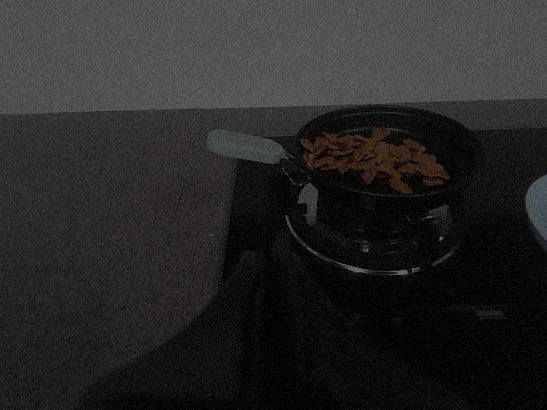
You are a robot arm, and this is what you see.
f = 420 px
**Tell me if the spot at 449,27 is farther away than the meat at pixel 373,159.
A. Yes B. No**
A

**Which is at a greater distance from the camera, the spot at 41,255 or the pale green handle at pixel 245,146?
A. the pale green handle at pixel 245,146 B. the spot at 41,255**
B

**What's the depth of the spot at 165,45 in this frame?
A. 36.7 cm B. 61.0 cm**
B

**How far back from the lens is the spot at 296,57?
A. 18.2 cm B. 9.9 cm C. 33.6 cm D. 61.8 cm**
D

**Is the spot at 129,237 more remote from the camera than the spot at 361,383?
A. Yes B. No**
A

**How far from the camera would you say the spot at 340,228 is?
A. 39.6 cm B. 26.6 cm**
A

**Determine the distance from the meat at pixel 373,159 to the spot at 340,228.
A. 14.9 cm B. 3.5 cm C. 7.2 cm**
C

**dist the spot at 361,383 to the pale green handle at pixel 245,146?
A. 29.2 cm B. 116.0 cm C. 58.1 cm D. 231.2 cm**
A

